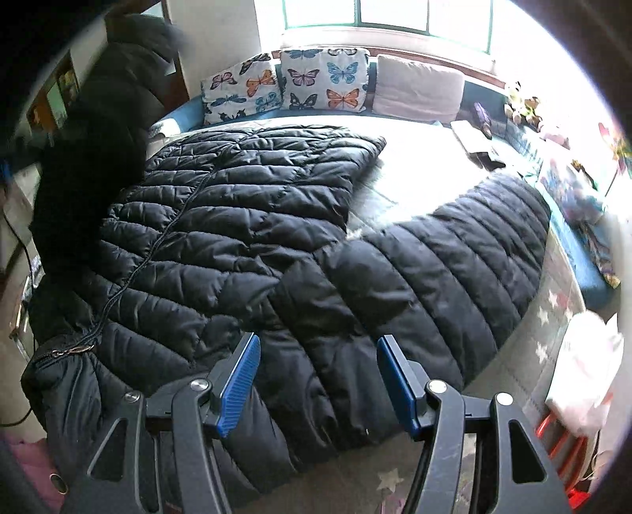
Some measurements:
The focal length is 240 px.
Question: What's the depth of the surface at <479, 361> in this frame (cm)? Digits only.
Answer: 14.1

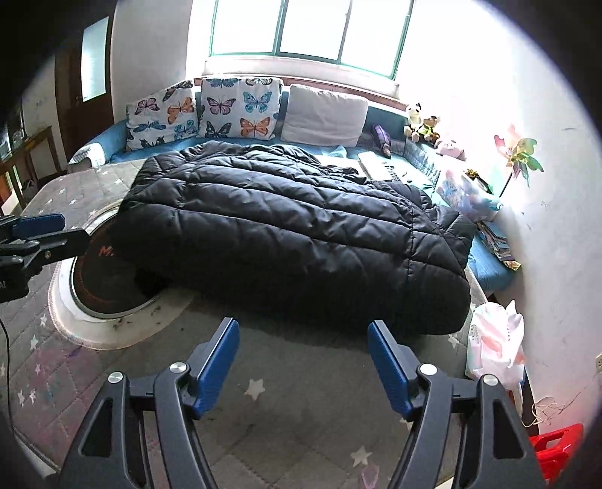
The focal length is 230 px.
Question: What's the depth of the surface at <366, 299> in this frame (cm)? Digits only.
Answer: 20.0

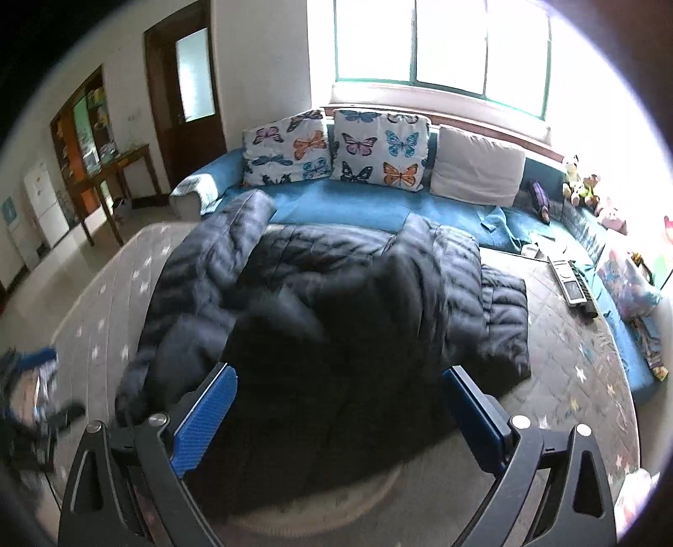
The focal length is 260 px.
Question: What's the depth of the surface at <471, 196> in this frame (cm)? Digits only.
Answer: 158.7

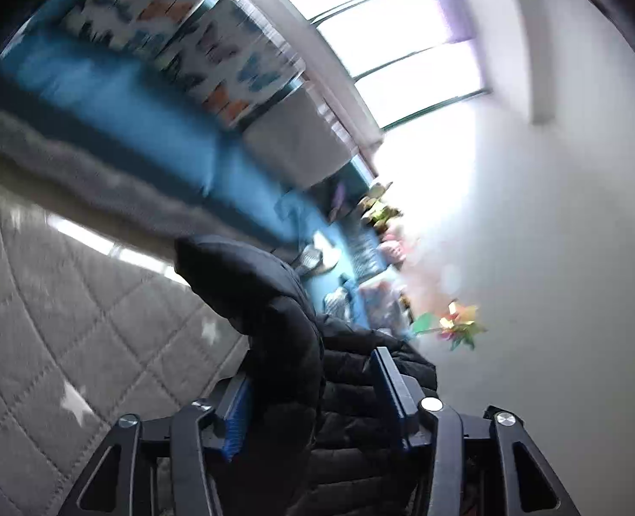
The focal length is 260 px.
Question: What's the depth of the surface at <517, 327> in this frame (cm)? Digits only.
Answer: 139.9

